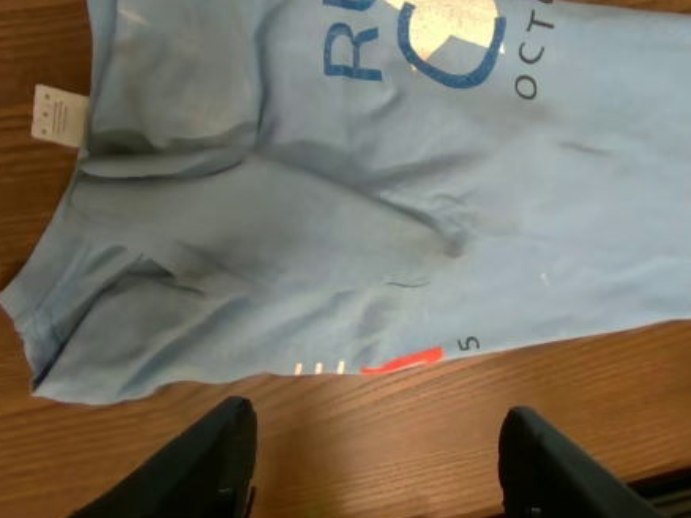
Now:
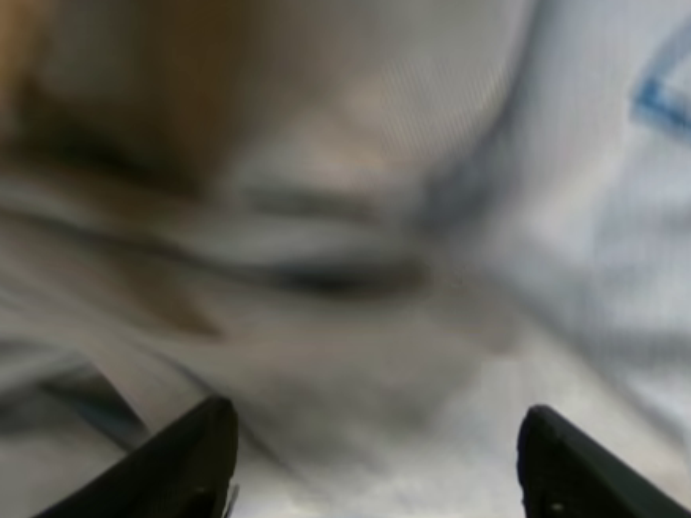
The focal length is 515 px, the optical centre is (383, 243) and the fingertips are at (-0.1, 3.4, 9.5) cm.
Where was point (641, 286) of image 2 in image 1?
[375, 152]
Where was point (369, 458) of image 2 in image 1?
[276, 265]
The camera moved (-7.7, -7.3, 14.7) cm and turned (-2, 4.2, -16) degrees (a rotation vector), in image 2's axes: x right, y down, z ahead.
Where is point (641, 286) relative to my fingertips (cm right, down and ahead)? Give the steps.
In image 1: (375, 152)
Lens distortion: small
Corrected for the turn = (375, 152) rotated by (2, -4.2, 16) degrees = (366, 129)
Disparity in x = 366 - 641 = -275 px
Pixels from centre = 366 - 383 = -17 px
Depth = (focal length × move right - pixels from centre × move ahead) / disparity = (515 × (-7.7) - (-17) × 14.7) / (-275) = (-3965.5 - (-249.9)) / (-275) = -3715.6 / (-275) = 13.5 cm
Right of the camera = (x - centre x) × depth / focal length = (641 - 383) × 13.5 / 515 = 6.8 cm
Down from the camera = (y - centre y) × depth / focal length = (286 - 243) × 13.5 / 515 = 1.1 cm
From the fingertips = (right, down, depth) - fingertips = (6.8, 1.1, 13.5) - (-0.1, 3.4, 9.5) = (6.9, -2.3, 4.0) cm
Would the fingertips close on that exact spot? no
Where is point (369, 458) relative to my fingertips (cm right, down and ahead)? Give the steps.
In image 1: (276, 265)
Lens distortion: small
Corrected for the turn = (276, 265) rotated by (2, -4.2, 16) degrees = (237, 211)
Disparity in y = 211 - 458 = -247 px
Pixels from centre = 211 - 243 = -32 px
Depth = (focal length × move down - pixels from centre × move ahead) / disparity = (515 × (-7.3) - (-32) × 14.7) / (-247) = (-3759.5 - (-470.4)) / (-247) = -3289.1 / (-247) = 13.3 cm
Right of the camera = (x - centre x) × depth / focal length = (369 - 383) × 13.3 / 515 = -0.4 cm
Down from the camera = (y - centre y) × depth / focal length = (458 - 243) × 13.3 / 515 = 5.6 cm
From the fingertips = (right, down, depth) - fingertips = (-0.4, 5.6, 13.3) - (-0.1, 3.4, 9.5) = (-0.3, 2.2, 3.8) cm
Would the fingertips close on that exact spot? no
